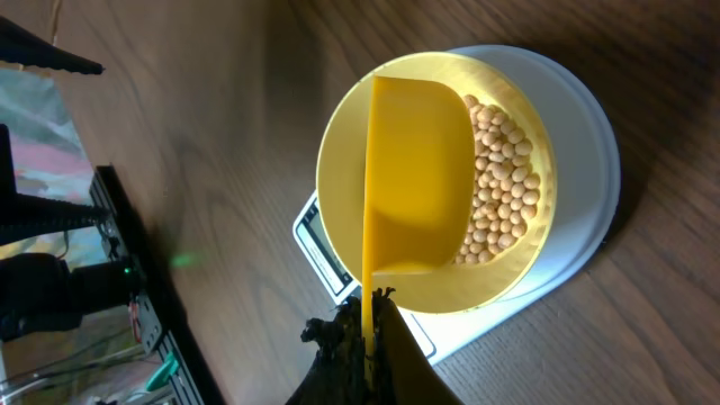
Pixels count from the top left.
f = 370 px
Say which is nearer to the lens: the spot at x=133, y=181 or the spot at x=92, y=378. The spot at x=133, y=181
Would the spot at x=36, y=172 be more than 200 cm from the camera in this shot? (yes/no) No
Is the spot at x=627, y=145 less than 33 cm away from where the picture was taken? (yes/no) Yes
Can you tell how far the spot at x=20, y=109 is from the camera? About 78.3 cm
What's the distance to the spot at x=84, y=70 from the camera position? About 21.1 cm
Compute the depth of the spot at x=675, y=62 in camera coordinates. About 17.3 cm
